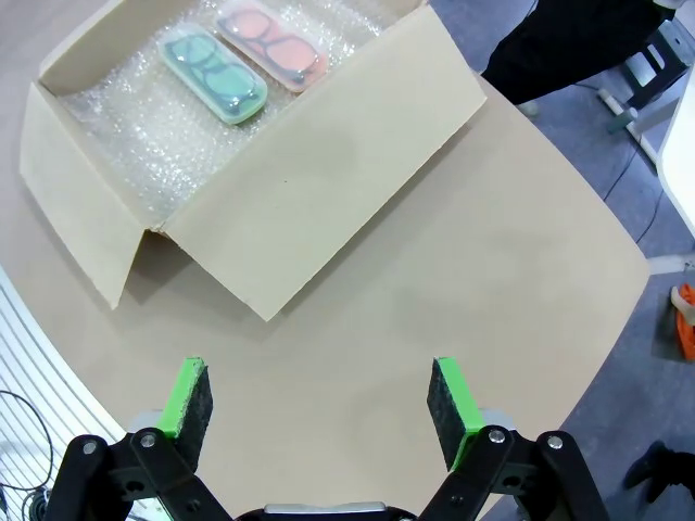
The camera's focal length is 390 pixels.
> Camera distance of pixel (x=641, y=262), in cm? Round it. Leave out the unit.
44
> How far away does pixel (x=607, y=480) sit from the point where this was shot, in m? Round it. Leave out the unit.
1.35
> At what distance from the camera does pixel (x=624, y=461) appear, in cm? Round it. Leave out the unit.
136
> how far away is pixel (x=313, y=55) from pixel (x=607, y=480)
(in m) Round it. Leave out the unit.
1.99
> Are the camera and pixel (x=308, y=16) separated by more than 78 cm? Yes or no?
no
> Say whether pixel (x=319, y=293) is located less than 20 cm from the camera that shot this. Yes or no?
no
